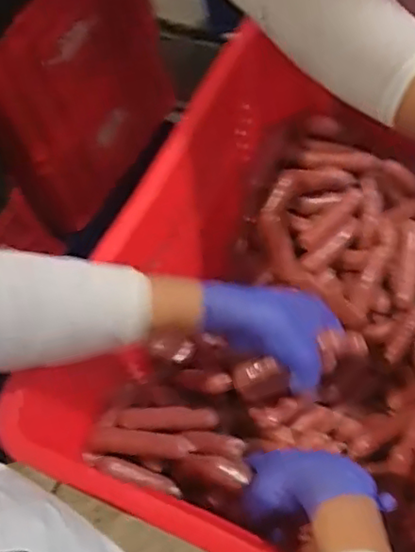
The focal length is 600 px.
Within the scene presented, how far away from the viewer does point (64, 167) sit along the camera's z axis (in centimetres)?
173.2

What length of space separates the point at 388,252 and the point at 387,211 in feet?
0.213

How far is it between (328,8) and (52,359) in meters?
0.330

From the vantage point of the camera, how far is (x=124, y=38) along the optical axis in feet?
5.081

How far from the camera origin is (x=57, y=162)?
1.720 metres

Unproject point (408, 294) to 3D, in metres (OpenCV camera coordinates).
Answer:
(0.220, 0.020, 0.634)

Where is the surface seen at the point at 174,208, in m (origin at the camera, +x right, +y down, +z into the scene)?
(-0.026, -0.058, 0.574)

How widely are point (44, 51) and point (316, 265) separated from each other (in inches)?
42.17

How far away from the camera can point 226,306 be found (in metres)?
0.471

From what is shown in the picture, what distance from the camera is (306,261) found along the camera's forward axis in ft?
2.205

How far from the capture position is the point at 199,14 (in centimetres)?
227.2

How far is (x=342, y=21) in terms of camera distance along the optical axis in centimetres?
47.9

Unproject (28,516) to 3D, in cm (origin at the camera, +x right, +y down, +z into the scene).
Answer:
(-6.7, 9.1, 22.6)

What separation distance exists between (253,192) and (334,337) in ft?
0.786

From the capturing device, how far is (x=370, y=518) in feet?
1.152

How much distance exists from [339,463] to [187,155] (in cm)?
31.1

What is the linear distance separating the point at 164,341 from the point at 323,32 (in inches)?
12.05

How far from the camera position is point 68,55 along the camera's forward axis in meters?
1.543
